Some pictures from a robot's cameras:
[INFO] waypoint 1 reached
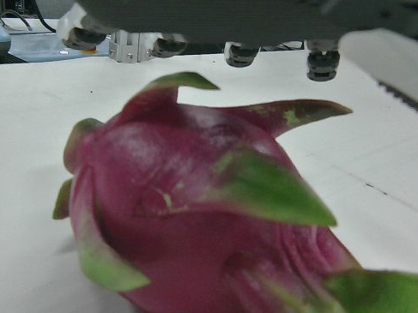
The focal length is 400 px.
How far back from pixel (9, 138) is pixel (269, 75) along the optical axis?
12.2 inches
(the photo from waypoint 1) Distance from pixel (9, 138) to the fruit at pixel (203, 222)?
10.2 inches
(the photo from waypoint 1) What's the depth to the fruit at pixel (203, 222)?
5.0 inches
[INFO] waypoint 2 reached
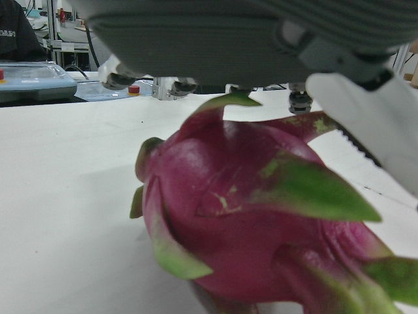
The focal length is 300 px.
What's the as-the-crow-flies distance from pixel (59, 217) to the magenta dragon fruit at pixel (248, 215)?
7.0 inches
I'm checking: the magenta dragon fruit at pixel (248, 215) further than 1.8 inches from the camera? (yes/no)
Yes
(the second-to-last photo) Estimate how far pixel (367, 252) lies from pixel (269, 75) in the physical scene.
16.4 inches
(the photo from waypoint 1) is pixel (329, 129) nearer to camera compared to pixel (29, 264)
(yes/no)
No
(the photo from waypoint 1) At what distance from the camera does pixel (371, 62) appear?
3.4 inches
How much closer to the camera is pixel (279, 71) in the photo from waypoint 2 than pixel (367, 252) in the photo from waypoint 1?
6.9 inches
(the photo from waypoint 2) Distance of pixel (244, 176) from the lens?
4.4 inches
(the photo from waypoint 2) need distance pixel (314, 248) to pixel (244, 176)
1.4 inches
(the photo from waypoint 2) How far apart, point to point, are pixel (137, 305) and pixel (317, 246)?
4.4 inches
